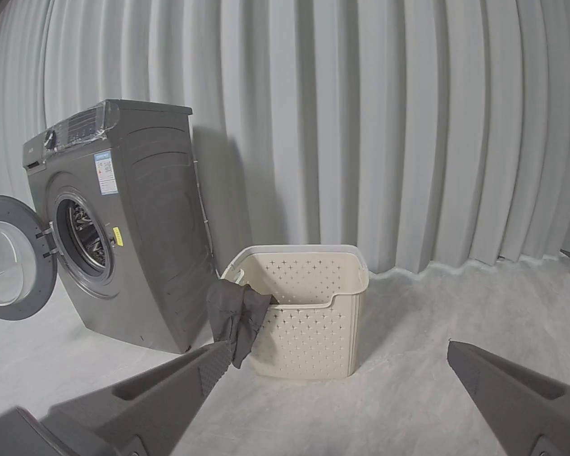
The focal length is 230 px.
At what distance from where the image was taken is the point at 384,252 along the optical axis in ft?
3.48

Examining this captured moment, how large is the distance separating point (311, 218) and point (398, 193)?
42.0cm

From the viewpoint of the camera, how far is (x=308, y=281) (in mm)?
784

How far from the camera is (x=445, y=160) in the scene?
2.911ft

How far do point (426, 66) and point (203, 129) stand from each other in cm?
99.4

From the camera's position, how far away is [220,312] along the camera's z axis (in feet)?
1.73

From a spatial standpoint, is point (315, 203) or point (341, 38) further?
point (315, 203)

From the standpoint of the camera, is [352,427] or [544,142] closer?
[352,427]

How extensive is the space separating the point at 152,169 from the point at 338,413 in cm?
88.1

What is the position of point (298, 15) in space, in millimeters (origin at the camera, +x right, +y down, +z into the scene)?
(12, -849, 745)

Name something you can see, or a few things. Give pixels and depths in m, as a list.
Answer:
- basket [311, 326]: 0.559 m
- garment [233, 313]: 0.525 m

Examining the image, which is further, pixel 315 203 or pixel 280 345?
pixel 315 203

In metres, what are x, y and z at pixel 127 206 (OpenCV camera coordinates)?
(-0.429, -0.057, 0.591)

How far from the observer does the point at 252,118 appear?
0.96 metres

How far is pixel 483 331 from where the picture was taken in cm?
64.2

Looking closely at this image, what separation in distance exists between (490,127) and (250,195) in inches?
46.07

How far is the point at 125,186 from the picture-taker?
0.58 m

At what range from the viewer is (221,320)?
1.735ft
